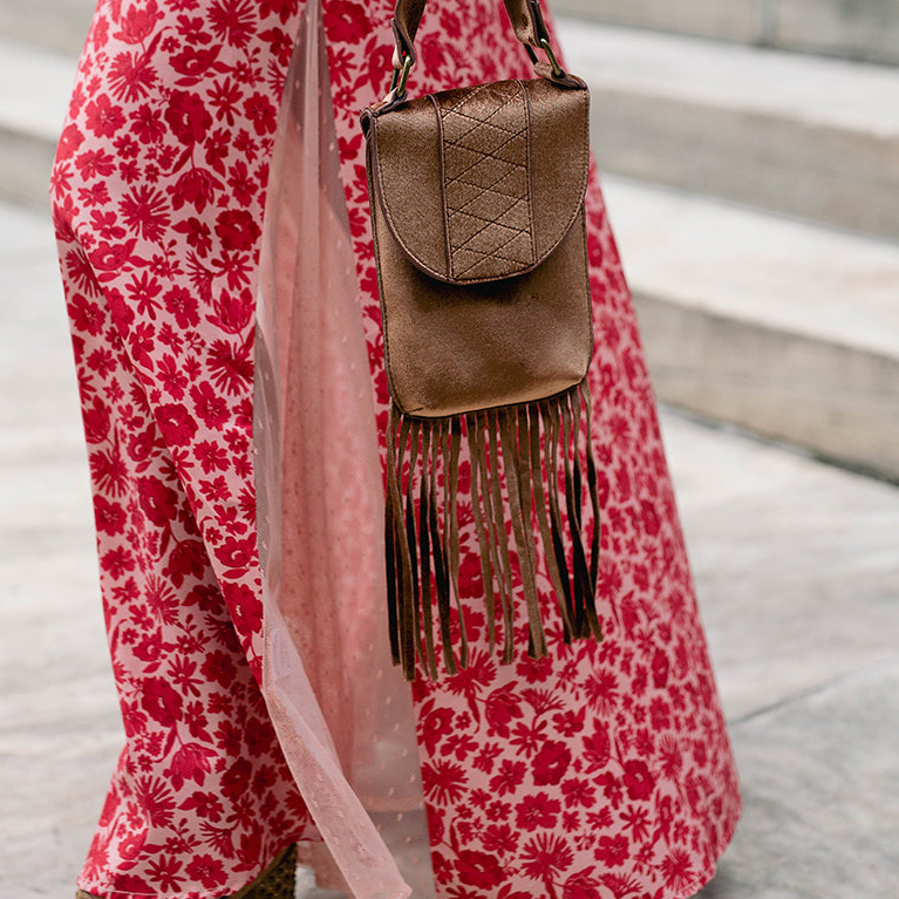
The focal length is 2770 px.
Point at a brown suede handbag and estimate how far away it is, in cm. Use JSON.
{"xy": [484, 324], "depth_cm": 165.6}
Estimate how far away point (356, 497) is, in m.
1.807
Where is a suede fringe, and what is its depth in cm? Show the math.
Position in the image: (497, 520)
Endpoints: (429, 675), (584, 380)
Span in the image = √((584 - 429)² + (675 - 380)²) = 333 px
True span ≈ 20.6 cm
Distance = focal length · true span / span in the image = 2770 · 20.6 / 333 = 171.4 cm
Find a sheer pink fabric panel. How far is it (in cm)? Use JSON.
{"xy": [332, 519], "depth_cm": 180.9}
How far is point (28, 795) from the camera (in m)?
2.200
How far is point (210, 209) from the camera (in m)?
1.730
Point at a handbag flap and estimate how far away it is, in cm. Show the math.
Position in the image: (483, 176)
Endpoints: (390, 226), (587, 117)
Span in the image = √((587 - 390)² + (226 - 117)²) = 225 px
True span ≈ 13.5 cm
Distance = focal length · true span / span in the image = 2770 · 13.5 / 225 = 166.2 cm
